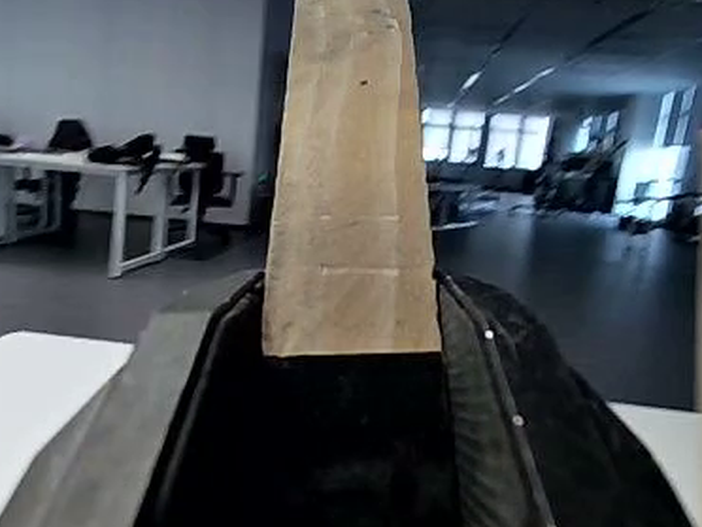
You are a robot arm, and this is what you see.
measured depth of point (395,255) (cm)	9.4
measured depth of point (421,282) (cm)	9.1
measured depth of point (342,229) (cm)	9.6
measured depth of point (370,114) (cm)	11.2
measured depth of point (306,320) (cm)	8.7
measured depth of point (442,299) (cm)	8.8
